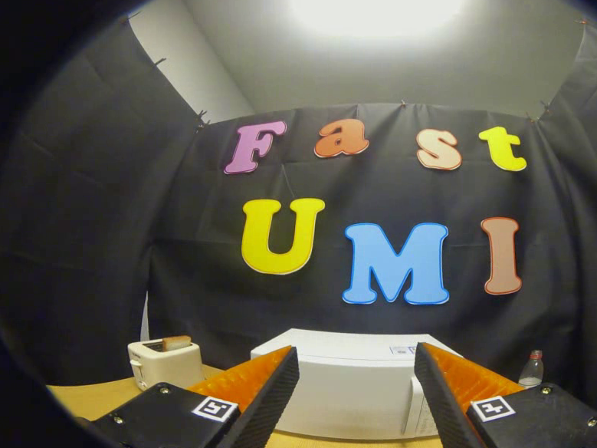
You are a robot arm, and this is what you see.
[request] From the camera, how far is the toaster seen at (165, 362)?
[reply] Maybe 46.2 centimeters.
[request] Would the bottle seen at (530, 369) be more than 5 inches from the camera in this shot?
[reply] Yes
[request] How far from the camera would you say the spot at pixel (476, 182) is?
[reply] I'd say 73.9 centimeters.
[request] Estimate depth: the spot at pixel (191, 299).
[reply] Its depth is about 87.6 centimeters.
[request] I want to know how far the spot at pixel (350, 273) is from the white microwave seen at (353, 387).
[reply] Estimated: 45.1 centimeters.
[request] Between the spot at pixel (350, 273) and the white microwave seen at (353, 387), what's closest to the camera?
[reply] The white microwave seen at (353, 387) sits closer.
